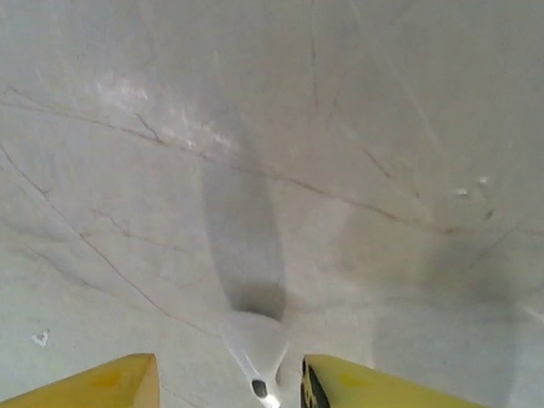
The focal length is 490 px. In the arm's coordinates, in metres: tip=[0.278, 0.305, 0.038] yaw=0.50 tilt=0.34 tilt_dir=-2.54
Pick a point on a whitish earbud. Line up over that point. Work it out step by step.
Whitish earbud: at (258, 362)
Going straight down, the gripper lands at: (265, 293)
Gap right in the image ≈ 0.000 m
Gap up in the image ≈ -0.018 m
Image right, in the arm's axes = (cos(yaw), sin(yaw)) = (cos(0.50), sin(0.50)) = (0.878, 0.479)
Image up, in the arm's axes = (-sin(yaw), cos(yaw)) = (-0.479, 0.878)
Move = gap right · image right + gap up · image up = 0.000 · (0.878, 0.479) + (-0.018) · (-0.479, 0.878) = (0.009, -0.016) m
New position = tip + move = (0.278, 0.305) + (0.009, -0.016) = (0.287, 0.289) m
Distance to move = √(0.009² + (-0.016)²) = 0.018 m
Lined up before moving (within 0.02 m)? 0.018 < 0.02, so yes
